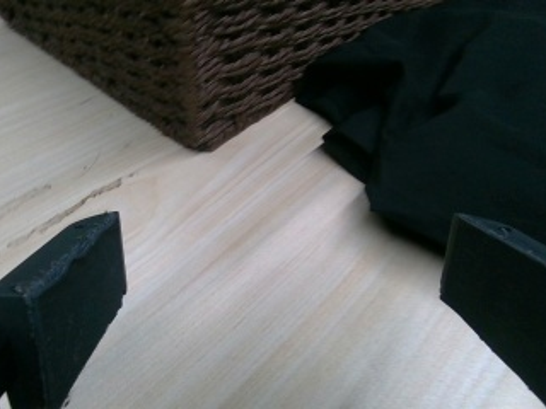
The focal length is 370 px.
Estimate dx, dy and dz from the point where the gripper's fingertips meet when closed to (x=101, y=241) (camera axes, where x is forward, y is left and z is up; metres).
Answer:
(-0.034, 0.041, -0.001)

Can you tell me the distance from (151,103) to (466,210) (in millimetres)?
171

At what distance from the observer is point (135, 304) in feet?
0.492

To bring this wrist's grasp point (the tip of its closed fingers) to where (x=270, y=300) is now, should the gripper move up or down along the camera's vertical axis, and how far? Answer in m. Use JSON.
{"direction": "down", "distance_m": 0.033}

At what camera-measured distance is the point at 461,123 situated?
0.576ft

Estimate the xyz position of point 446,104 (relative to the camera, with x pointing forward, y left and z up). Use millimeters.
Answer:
(202, -92, 53)

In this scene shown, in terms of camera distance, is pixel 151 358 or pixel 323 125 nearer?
pixel 151 358

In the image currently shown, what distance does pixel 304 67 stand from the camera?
0.235 metres

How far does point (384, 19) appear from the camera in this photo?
0.883ft

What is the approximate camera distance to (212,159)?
0.687ft

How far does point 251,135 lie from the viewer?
0.224m

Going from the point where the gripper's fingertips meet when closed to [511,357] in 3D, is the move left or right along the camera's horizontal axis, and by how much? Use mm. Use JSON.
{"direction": "right", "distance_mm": 46}

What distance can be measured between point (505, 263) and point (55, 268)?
89mm

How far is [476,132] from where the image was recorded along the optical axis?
171 millimetres

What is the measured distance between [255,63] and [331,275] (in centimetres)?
11.9

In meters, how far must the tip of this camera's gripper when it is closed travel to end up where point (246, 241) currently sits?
0.063

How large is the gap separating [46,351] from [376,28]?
0.276 m

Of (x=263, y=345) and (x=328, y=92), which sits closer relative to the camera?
(x=263, y=345)

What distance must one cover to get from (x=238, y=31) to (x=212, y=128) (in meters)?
0.052

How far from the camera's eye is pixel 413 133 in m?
0.180

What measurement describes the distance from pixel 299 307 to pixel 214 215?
62 millimetres

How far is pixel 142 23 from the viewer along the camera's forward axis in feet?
0.570

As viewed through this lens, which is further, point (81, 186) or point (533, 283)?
point (81, 186)

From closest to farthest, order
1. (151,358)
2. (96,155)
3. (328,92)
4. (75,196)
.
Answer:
(151,358) → (75,196) → (96,155) → (328,92)

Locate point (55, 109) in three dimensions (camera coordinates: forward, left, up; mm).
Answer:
(233, 143, 62)

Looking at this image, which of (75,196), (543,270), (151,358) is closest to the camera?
(543,270)

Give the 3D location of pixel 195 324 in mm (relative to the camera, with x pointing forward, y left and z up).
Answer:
(146, 31, -48)
